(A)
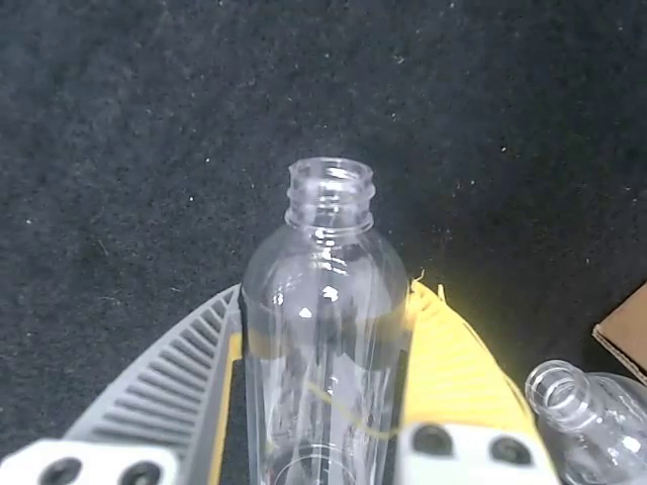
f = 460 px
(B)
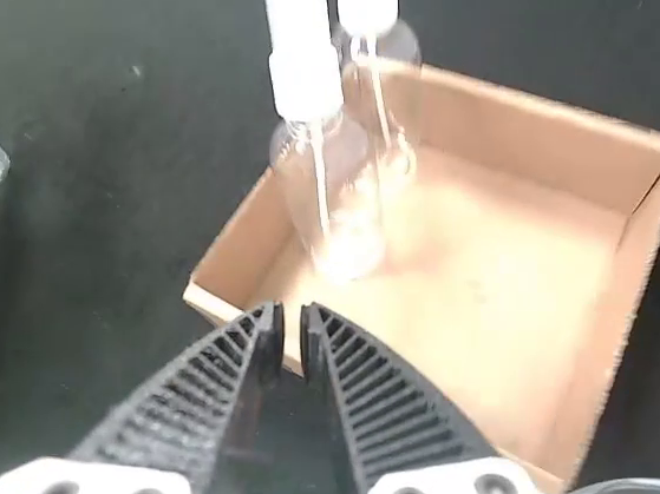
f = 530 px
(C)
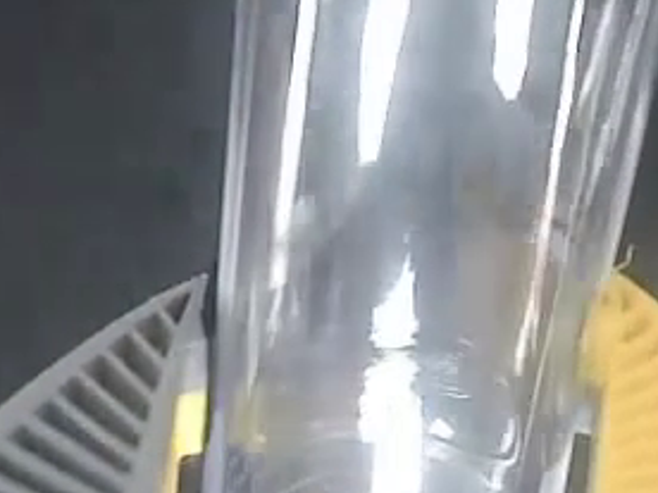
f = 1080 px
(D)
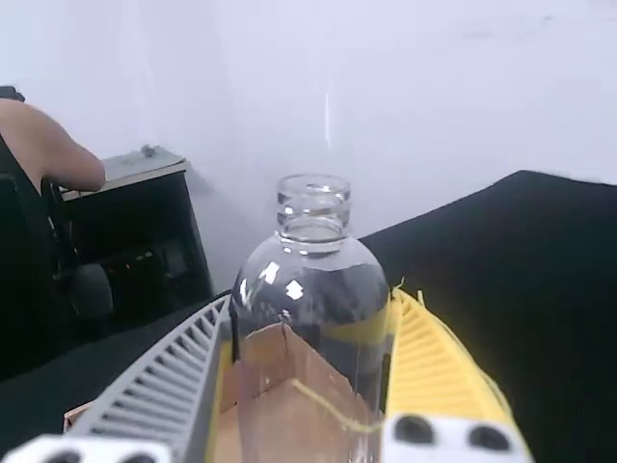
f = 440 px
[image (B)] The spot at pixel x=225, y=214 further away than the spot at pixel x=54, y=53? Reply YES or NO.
NO.

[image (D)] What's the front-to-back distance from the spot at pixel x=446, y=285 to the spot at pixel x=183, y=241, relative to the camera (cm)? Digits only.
113.1

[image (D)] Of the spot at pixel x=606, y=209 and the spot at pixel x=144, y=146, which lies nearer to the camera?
spot at pixel x=606, y=209

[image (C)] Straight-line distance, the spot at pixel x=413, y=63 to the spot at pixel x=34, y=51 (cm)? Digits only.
12.2

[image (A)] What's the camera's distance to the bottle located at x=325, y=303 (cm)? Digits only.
10.6

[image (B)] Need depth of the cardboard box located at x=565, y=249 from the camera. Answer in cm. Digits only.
25.6

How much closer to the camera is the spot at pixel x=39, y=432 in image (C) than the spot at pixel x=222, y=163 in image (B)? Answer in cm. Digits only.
18.4

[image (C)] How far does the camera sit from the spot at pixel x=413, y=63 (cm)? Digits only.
11.7

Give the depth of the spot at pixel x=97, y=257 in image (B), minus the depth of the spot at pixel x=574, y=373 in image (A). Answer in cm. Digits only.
15.3

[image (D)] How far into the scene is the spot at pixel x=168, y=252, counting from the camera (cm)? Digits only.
159.4

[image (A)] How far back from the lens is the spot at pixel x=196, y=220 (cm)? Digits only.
13.7

